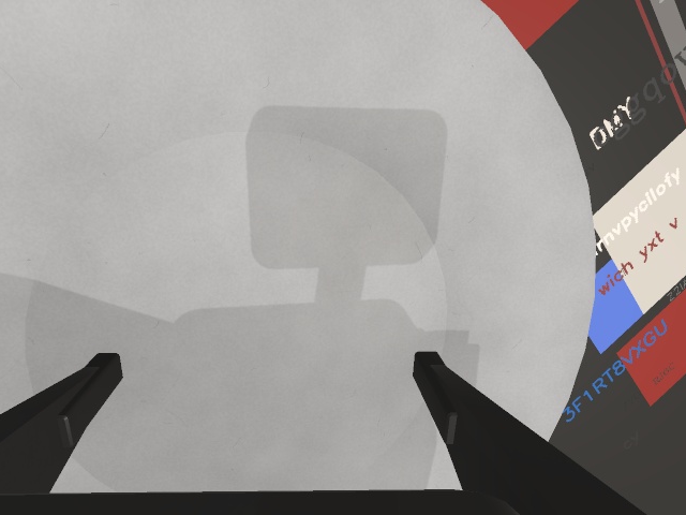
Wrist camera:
Q1. How far does the camera sit from the plate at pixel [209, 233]? Answer in a sentence.
A1. It's about 4.6 inches away.

Q2. How far to the left or right of where the gripper is pointing is the spot at pixel [683, 172]? Tell me briefly.
A2. 6.5 inches right, roughly.

Q3. Say the move that gets the fingers lined up with the plate. Answer in a sentence.
A3. Move 0.7 inches left and 1.5 inches up.

